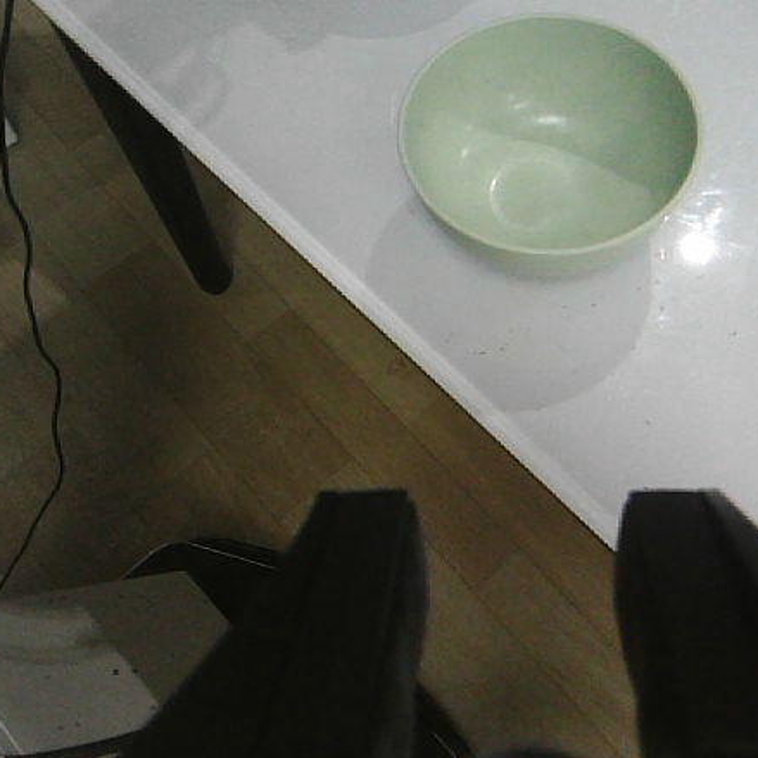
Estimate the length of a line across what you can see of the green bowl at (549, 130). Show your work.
Physical span ~ 12.8 cm
Edge pixels: (401, 124), (694, 146)
Apparent span = sqrt((694 - 401)**2 + (146 - 124)**2) = 294 px
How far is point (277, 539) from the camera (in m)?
1.072
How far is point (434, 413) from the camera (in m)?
1.145
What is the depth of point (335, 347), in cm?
118.9
